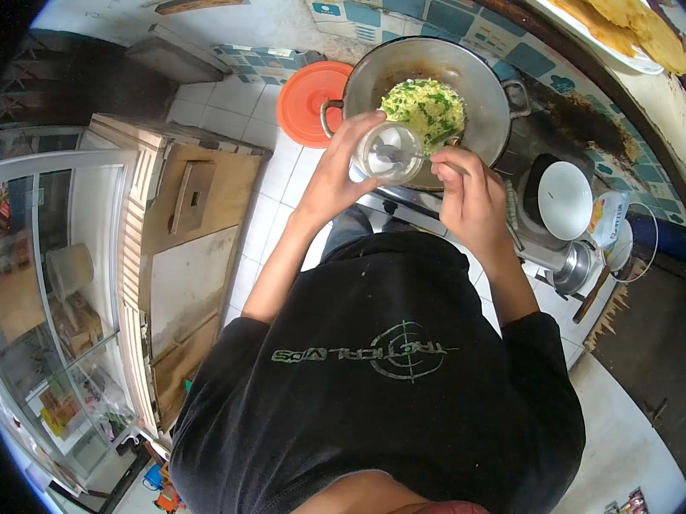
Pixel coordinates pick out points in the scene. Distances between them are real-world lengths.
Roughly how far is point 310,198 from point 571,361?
207.1cm

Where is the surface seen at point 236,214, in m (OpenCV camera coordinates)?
(-0.520, -0.205, 1.192)

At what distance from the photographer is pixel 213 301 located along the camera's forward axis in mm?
1325

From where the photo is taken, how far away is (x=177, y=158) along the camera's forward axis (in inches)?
25.58

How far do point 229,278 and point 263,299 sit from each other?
1191 millimetres

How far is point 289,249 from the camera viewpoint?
35.2 centimetres

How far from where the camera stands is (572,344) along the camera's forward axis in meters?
1.264

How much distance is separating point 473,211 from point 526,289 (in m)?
0.174

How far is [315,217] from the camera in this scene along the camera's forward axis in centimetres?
33.0

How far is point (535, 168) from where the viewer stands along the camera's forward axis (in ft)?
1.873

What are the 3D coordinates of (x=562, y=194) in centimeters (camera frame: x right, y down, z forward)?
(59.4, -17.2, 51.9)

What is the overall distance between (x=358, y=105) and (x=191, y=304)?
1102mm

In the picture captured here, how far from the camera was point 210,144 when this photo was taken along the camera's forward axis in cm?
77.8

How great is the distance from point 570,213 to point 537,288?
1.177 metres

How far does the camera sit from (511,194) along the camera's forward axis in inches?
21.34

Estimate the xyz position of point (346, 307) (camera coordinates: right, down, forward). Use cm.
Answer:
(0.4, 6.1, 31.1)

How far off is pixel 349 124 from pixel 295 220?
141 millimetres

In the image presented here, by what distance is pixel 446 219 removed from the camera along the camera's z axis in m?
0.241
